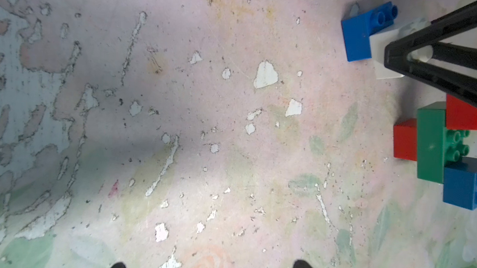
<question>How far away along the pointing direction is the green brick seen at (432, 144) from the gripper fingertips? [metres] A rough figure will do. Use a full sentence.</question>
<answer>Along where the gripper points, the separation between its tips and the green brick seen at (432, 144) is 0.11m.</answer>
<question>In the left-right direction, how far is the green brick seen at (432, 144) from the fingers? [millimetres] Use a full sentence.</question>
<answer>Laterally, the green brick seen at (432, 144) lies away from the gripper tips by 194mm right.</answer>
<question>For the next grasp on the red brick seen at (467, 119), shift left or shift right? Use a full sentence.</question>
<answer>The side of the gripper that the red brick seen at (467, 119) is on is the right.</answer>
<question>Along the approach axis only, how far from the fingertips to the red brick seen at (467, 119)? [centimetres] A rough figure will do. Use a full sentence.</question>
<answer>For the fingertips to be even with the red brick seen at (467, 119), the arm must advance 10cm.</answer>
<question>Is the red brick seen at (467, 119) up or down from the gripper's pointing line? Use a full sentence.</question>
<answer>To aim directly at the red brick seen at (467, 119), the end effector must shift, in its own frame, up.</answer>
